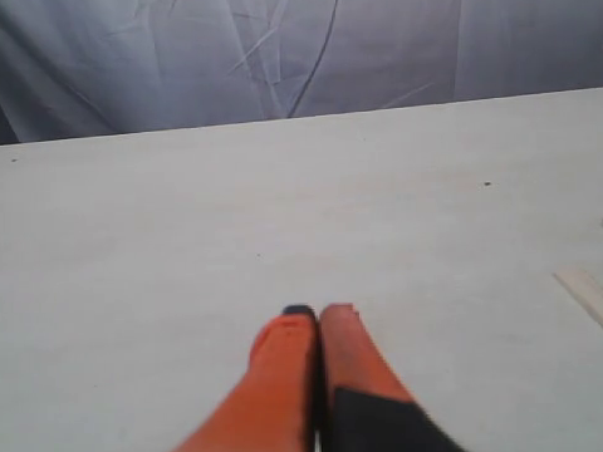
Of the pair the point at (324, 65) and the point at (514, 237), the one farther out is the point at (324, 65).
Of the pair the point at (294, 75) and the point at (564, 242), the one farther out is the point at (294, 75).
Of the pair the point at (420, 289) and the point at (382, 137), the one farther out is the point at (382, 137).
Looking through the camera, the point at (25, 180) is about 593 mm away.
In the real scene, the point at (514, 237) and the point at (294, 75) are separated by 435 mm, point to point.
